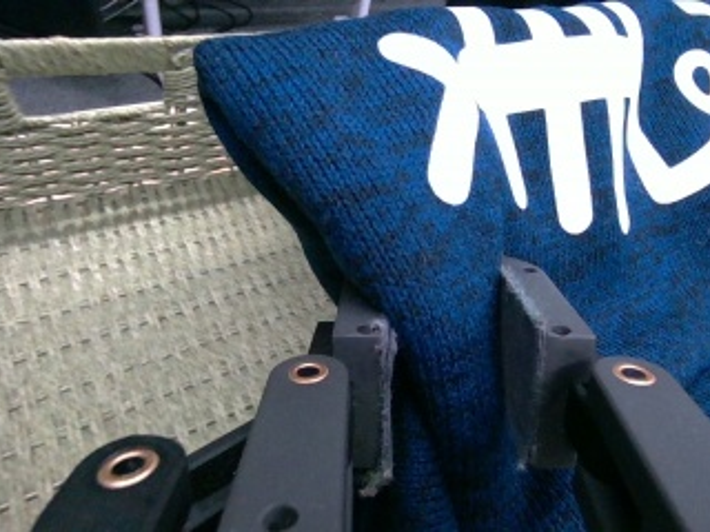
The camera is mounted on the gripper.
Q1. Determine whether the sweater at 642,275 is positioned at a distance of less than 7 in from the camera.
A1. yes

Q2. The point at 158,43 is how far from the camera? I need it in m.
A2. about 0.295 m

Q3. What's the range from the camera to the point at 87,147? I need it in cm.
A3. about 33.0 cm

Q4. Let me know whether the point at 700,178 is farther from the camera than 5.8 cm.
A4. yes

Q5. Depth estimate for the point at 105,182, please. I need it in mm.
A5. about 356 mm

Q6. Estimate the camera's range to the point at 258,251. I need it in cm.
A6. about 35.3 cm

